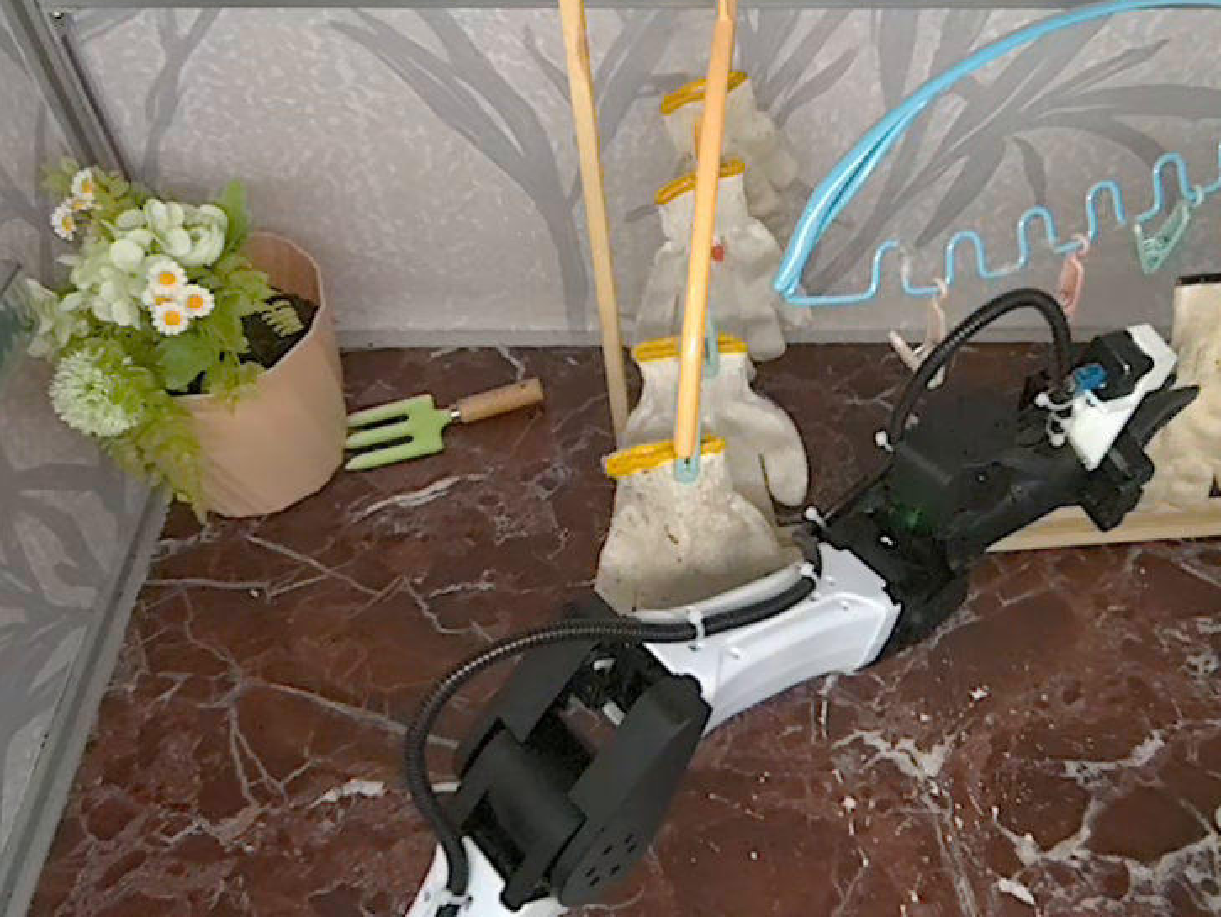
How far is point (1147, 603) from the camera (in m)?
1.043
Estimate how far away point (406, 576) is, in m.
1.050
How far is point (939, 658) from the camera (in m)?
1.007
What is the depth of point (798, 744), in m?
0.956
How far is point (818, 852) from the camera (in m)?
0.907
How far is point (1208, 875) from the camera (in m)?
0.890
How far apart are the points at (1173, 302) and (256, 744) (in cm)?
74.5
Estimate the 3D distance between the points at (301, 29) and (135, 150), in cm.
21.0
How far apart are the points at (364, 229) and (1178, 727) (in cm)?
83.8
